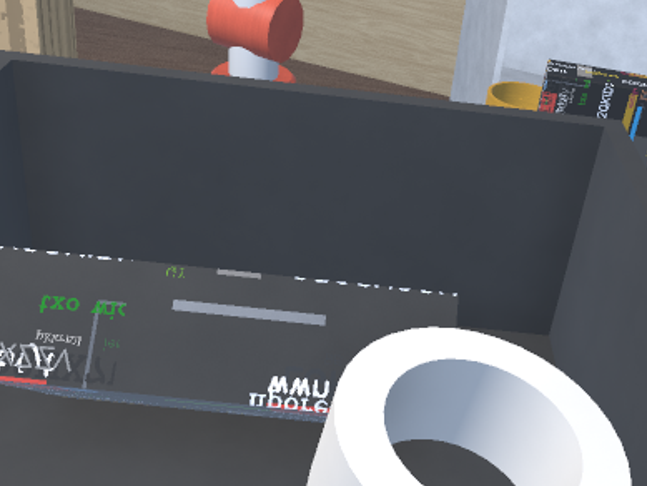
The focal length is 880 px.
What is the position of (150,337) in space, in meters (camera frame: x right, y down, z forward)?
(-0.077, 0.042, 0.401)

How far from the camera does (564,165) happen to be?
0.57 metres

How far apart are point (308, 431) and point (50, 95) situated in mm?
266

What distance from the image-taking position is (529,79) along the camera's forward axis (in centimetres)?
230.3

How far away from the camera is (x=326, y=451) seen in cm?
31.5

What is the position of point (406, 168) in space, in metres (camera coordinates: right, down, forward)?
(0.055, -0.049, 0.577)

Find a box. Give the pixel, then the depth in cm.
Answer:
(182,332), 40.1 cm

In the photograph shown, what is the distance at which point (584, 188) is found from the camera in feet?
1.88

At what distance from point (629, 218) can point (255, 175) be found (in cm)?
24.2

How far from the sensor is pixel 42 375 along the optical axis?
39.7cm

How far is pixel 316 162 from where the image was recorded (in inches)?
22.82

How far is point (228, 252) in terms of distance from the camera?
24.45 inches

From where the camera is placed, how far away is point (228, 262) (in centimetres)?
62.5
